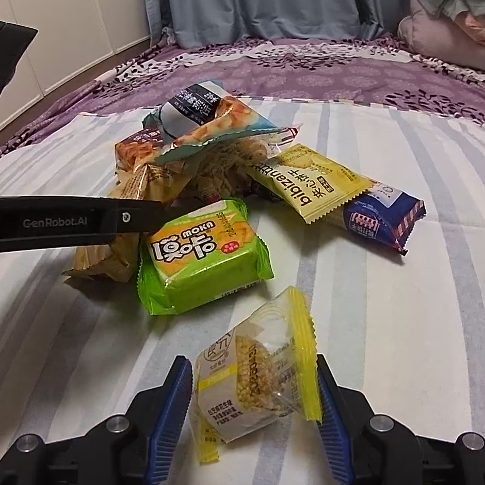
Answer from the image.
Prompt: If the yellow-and-navy packet at 313,184 were spun around to face directly toward the green packet at 199,257, which side of the picture would it be facing, right or left?
Options: right | left
Response: left

Prompt: Should I tell a person facing the camera to turn to their left from the yellow-and-navy packet at 313,184 to find the green packet at 199,257?
Options: no | yes
Response: no

Prompt: If the items were listed from top to bottom as they appear in the image, would the green packet at 199,257 come after the yellow-and-navy packet at 313,184?
Options: no | yes
Response: yes

Prompt: Trimming the image upward from its lower edge, which of the yellow-and-navy packet at 313,184 or the green packet at 199,257 is the last to be trimmed off?
Options: the yellow-and-navy packet | the green packet
Response: the yellow-and-navy packet

